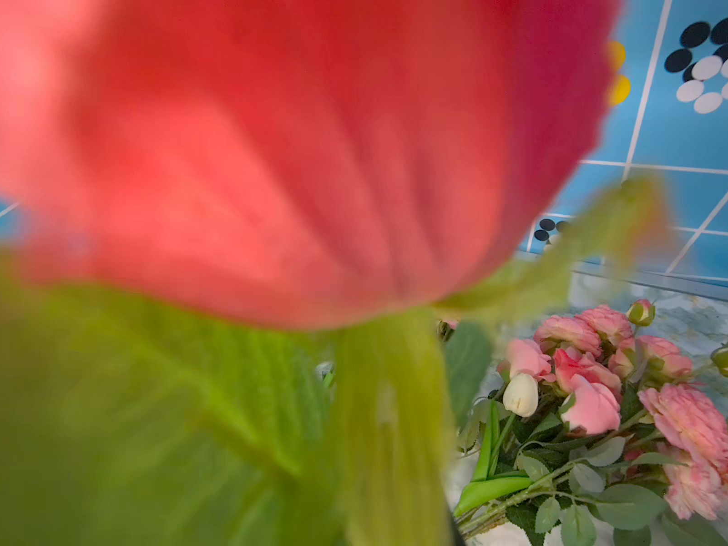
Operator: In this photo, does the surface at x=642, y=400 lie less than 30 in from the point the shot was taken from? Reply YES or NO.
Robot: YES.
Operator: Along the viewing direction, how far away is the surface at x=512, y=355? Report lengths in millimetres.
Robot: 372 mm.
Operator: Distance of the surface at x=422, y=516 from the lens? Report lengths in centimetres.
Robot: 6.2 cm.
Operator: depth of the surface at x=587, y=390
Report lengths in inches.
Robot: 11.6 in.
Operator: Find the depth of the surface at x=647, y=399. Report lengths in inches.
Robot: 10.8 in.
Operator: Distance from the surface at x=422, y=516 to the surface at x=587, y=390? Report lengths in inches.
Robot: 12.8 in.
